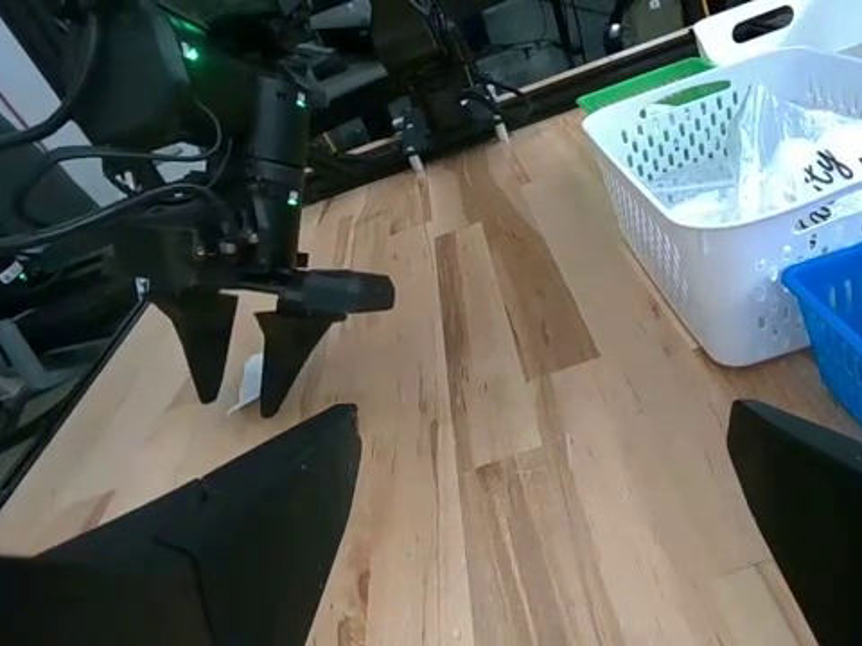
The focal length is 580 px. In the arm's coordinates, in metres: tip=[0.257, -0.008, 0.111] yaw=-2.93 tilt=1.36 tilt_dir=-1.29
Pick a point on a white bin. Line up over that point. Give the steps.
White bin: at (812, 171)
Where the gripper would land: below the picture
Gap right in the picture: about 0.118 m
Gap up in the picture: about 0.167 m
Picture right, in the arm's axes = (cos(yaw), sin(yaw)) = (cos(-2.93), sin(-2.93)) = (-0.978, -0.210)
Picture up, in the arm's axes = (-sin(yaw), cos(yaw)) = (0.210, -0.978)
Move = gap right * picture right + gap up * picture up = 0.118 * (-0.978, -0.210) + 0.167 * (0.210, -0.978) = (-0.080, -0.188) m
New position = tip + move = (0.257, -0.008) + (-0.080, -0.188) = (0.177, -0.196) m
Distance to move = sqrt((-0.080)^2 + (-0.188)^2) = 0.204 m
Lined up before the move (within 0.02 m)? 0.204 >= 0.02, so no
